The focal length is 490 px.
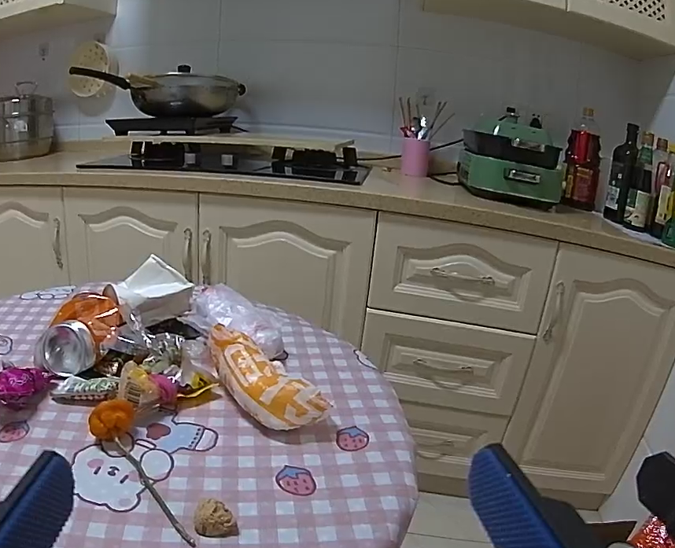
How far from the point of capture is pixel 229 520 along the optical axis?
26.2 centimetres

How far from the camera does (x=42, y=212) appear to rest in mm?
1140

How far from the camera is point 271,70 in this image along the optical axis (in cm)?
149.9

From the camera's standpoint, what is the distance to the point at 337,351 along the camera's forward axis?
19.96 inches

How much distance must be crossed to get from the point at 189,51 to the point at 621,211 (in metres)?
1.439

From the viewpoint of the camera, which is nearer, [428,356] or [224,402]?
[224,402]

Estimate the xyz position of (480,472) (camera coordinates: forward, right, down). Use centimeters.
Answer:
(10.8, 3.6, 4.7)

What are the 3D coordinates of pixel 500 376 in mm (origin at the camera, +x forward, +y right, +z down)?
(1098, 396, 237)

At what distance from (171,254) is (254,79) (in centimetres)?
73.2

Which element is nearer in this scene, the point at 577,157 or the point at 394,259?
the point at 394,259

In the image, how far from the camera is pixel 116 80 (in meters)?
1.136

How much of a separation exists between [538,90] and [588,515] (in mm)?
1303

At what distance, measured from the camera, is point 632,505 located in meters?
1.022

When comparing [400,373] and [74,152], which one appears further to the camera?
[74,152]

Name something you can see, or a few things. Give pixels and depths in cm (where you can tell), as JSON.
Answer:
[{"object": "purple foil wrapper", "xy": [20, 384], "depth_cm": 32.8}, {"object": "crushed can", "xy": [67, 347], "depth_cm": 39.1}, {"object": "orange flower", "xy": [110, 417], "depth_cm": 31.5}, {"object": "orange-and-white snack bag", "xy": [270, 390], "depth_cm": 36.1}, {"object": "clear plastic bag", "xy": [240, 314]}]

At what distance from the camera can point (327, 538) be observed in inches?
10.55

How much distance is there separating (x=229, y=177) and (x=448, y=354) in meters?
0.647

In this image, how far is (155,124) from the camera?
1.192 meters
